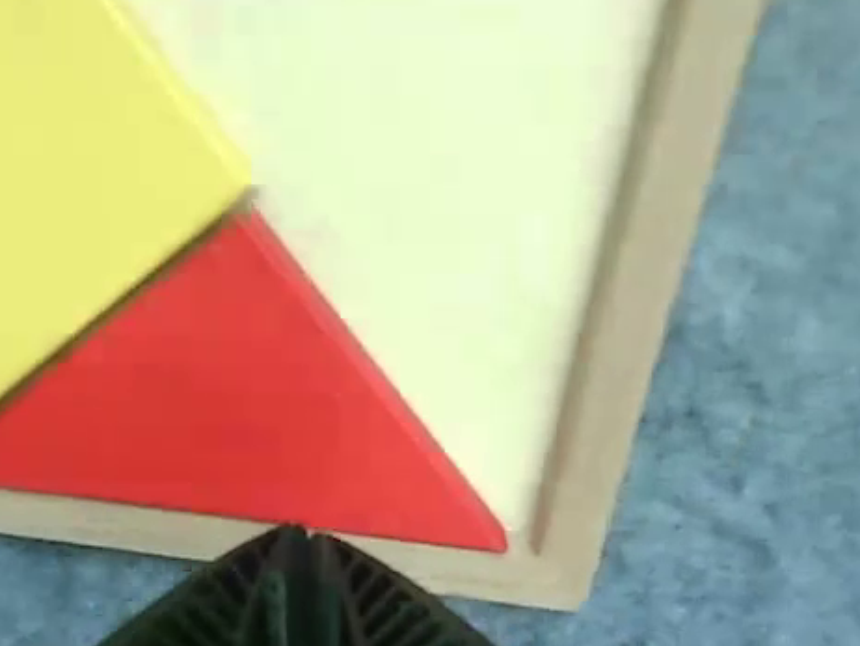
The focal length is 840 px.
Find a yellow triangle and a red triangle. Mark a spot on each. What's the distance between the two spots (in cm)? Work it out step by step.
Yellow triangle: pixel (66, 164), depth ≈ 11.6 cm
Red triangle: pixel (222, 393), depth ≈ 12.8 cm
Offset in the image plane ≈ 3.7 cm
Depth offset = 12.8 - 11.6 = 1.2 cm
Total distance = √(offset in the image plane² + depth offset²) = √(3.7² + 1.2²) = 3.9 cm
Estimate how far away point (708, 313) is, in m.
0.132
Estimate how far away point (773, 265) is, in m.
0.129
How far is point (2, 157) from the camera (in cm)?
11.6
